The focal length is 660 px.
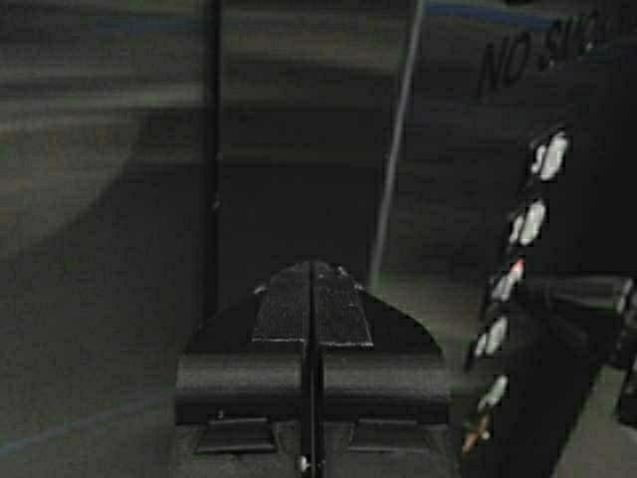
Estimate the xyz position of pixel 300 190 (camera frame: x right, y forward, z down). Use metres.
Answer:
(-0.006, 0.179, -0.018)

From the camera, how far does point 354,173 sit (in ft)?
0.565

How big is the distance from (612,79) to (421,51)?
17.5cm

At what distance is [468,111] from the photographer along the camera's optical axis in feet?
0.629

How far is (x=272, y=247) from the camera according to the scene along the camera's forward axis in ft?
0.630

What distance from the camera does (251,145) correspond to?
0.177m

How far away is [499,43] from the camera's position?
0.620ft

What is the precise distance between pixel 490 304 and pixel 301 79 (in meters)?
0.169

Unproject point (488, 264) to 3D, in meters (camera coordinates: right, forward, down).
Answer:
(0.068, 0.270, 0.002)

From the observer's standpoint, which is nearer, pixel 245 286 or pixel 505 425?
pixel 245 286

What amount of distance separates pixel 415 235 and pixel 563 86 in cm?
9.7

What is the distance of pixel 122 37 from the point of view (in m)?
0.171

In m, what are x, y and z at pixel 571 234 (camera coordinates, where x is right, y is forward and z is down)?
(0.138, 0.366, -0.014)

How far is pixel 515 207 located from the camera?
0.867 ft

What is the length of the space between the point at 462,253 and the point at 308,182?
85 millimetres

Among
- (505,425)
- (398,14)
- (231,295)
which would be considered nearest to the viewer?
(398,14)

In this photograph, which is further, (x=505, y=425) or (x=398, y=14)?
(x=505, y=425)

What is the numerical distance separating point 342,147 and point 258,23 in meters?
0.036

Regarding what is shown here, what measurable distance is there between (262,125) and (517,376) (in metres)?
0.305

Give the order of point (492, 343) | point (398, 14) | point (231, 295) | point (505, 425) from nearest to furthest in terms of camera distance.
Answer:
1. point (398, 14)
2. point (231, 295)
3. point (492, 343)
4. point (505, 425)

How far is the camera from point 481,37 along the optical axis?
0.179 metres

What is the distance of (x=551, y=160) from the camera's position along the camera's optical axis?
0.904 feet

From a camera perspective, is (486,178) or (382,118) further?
(486,178)
